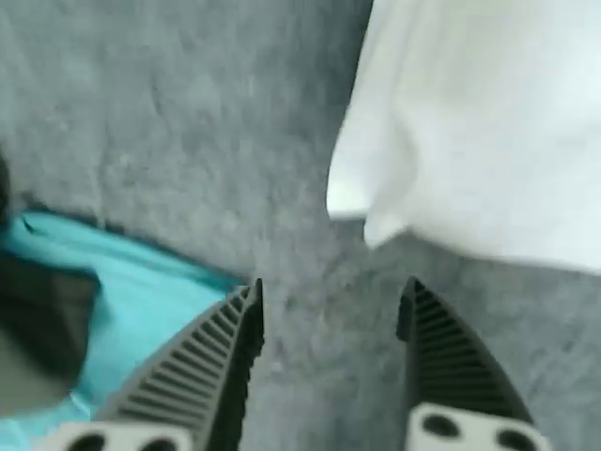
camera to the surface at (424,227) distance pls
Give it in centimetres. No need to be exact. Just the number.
20
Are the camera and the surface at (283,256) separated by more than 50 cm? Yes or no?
No.
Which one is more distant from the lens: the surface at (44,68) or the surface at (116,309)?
surface at (116,309)
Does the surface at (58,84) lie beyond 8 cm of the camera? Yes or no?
Yes.
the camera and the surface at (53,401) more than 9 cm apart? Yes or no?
Yes.
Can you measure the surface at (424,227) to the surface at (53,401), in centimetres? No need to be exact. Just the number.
18
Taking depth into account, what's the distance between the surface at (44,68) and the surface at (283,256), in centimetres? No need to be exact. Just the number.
13
